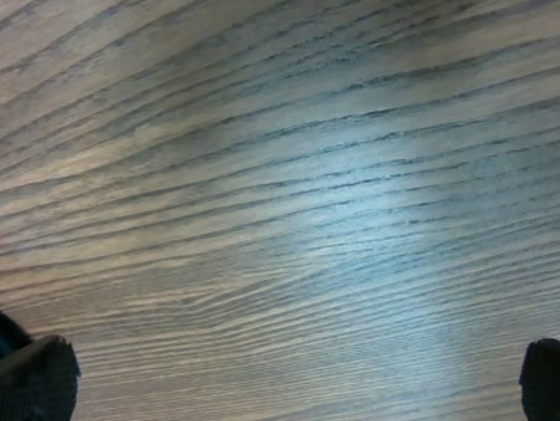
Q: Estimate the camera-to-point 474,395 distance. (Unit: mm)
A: 218
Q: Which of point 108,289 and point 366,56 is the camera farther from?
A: point 108,289
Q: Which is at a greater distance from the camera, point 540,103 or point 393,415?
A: point 393,415
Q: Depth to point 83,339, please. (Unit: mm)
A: 222
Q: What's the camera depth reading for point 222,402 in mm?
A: 245
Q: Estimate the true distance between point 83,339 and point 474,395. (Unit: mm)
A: 180
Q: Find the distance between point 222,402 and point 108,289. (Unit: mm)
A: 91
